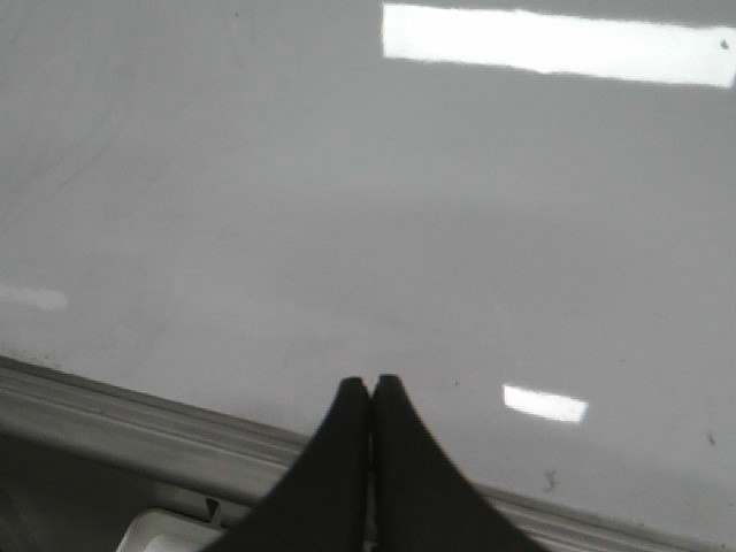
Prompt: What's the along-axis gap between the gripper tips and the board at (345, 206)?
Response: 5.8 centimetres.

